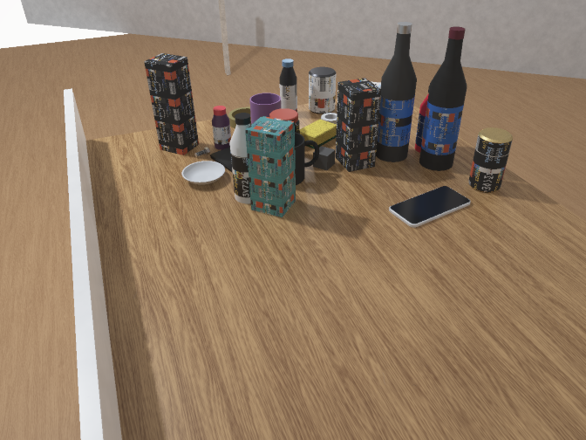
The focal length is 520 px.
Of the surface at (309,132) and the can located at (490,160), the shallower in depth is the can located at (490,160).
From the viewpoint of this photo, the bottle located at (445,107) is 108.7 cm away.
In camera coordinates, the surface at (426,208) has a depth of 103.5 cm.
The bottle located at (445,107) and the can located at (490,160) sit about 14.5 cm from each other.
